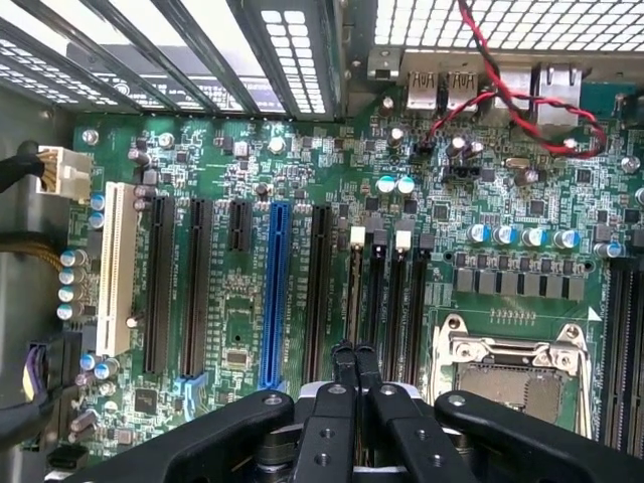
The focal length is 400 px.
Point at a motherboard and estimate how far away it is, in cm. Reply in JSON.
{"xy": [237, 246], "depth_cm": 19.3}
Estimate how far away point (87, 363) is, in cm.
20.1
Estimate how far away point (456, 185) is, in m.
0.19
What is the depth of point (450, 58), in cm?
16.2
